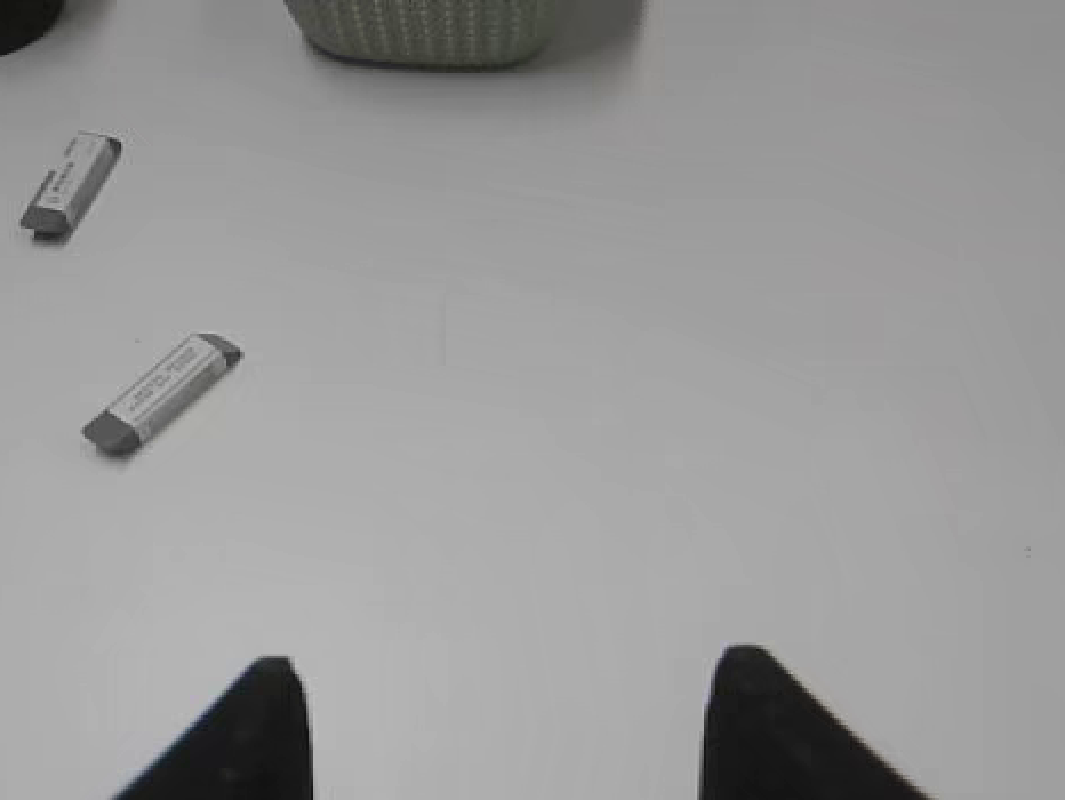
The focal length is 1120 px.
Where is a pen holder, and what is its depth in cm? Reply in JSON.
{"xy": [385, 33], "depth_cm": 49.7}
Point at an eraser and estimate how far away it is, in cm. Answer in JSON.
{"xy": [69, 188], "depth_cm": 46.2}
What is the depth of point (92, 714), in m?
0.35
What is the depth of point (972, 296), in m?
0.44
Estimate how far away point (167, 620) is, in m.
0.37
